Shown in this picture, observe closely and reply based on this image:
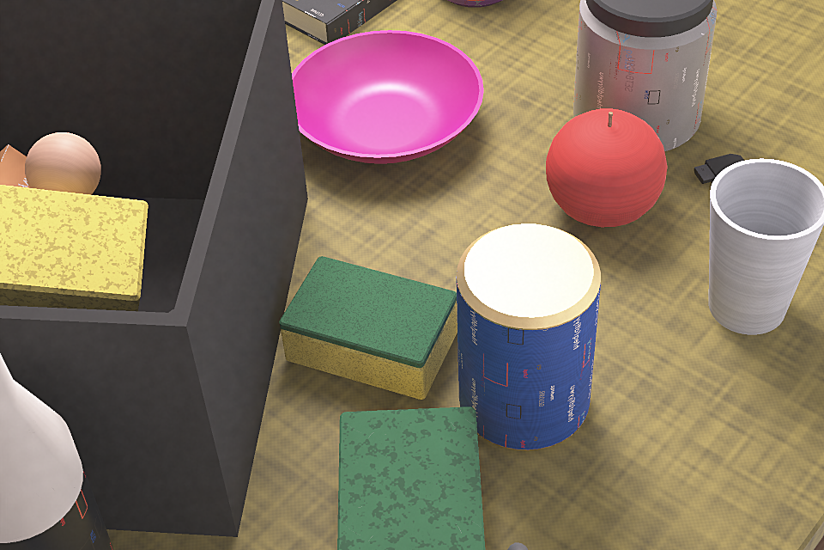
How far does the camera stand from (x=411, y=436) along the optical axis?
0.72m

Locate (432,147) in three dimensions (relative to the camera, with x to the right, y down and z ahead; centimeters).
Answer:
(1.3, -8.3, 87.9)

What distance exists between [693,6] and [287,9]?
1.066 feet

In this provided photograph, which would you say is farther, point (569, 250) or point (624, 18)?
point (624, 18)

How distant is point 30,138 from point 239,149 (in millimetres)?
242

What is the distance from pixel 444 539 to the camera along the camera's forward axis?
67.5 centimetres

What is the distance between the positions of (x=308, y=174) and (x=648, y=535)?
0.35 m

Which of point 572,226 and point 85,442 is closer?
point 85,442

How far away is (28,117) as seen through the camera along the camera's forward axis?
855 millimetres

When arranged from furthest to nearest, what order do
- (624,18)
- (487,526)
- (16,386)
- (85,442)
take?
(624,18) → (487,526) → (85,442) → (16,386)

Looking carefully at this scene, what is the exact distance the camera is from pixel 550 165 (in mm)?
843

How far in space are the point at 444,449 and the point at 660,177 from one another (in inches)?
9.31

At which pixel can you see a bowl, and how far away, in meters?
[385, 95], 0.959 meters

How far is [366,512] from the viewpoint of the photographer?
2.255ft

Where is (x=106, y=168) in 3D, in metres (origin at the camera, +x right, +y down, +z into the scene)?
(-0.199, -0.070, 0.881)

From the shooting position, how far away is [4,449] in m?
0.56

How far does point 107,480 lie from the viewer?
0.69m

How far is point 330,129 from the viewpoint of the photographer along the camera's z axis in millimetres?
934

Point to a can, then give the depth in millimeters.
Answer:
[527,333], 673 millimeters
